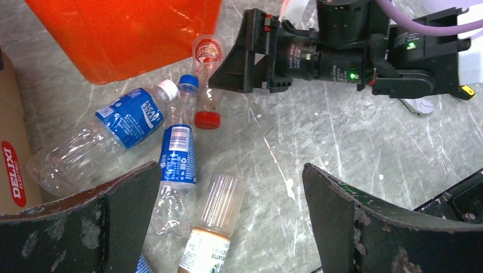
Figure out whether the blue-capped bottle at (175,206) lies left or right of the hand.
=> Left.
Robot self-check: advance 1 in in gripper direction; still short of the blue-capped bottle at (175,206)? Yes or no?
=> Yes.
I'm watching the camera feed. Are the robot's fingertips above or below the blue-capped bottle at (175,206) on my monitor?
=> Above.
